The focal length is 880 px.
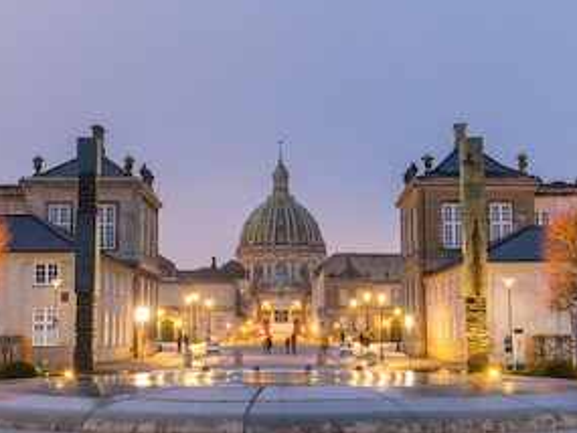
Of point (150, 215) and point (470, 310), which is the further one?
point (150, 215)

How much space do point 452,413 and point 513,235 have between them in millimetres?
47097

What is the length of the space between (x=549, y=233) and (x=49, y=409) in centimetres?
4385

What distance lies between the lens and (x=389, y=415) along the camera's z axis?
37.6ft

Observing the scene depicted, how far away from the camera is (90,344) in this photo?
27.2m

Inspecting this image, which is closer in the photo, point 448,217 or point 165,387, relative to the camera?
point 165,387

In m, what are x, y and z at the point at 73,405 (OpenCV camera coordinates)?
(-3.09, 2.73, 12.78)

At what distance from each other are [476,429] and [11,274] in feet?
153

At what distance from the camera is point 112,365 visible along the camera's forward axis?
5668 cm

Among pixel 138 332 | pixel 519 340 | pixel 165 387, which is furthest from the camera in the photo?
pixel 138 332

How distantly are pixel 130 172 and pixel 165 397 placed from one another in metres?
61.1

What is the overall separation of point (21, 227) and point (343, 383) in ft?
142

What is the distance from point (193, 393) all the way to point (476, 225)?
14.4 meters

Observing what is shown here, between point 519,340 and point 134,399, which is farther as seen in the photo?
point 519,340

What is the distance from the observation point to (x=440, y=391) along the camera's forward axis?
48.4ft

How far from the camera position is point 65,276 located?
53.6m

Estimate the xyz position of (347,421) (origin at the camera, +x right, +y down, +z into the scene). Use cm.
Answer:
(74, 260, 1120)

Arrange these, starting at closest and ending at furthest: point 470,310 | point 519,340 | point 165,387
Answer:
point 165,387 → point 470,310 → point 519,340

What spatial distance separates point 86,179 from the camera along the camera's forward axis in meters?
28.1

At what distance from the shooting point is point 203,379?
18.0m

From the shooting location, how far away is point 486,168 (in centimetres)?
7525

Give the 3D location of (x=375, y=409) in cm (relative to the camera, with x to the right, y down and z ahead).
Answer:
(120, 266, 1217)

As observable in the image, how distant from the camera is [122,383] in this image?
17.0 meters
